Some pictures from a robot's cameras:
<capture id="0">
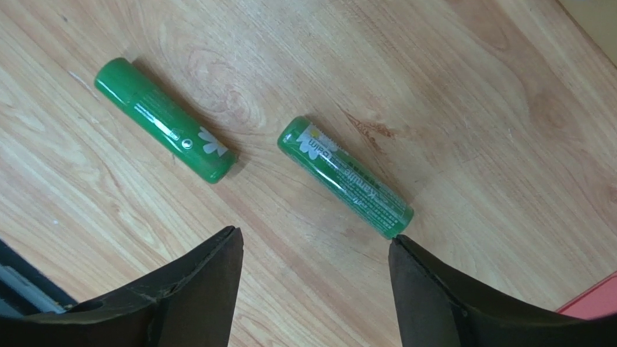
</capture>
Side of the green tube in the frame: left.
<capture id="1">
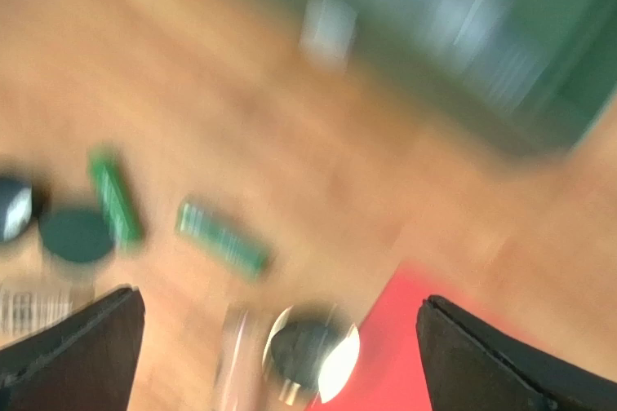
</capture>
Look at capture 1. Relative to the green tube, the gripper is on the right.
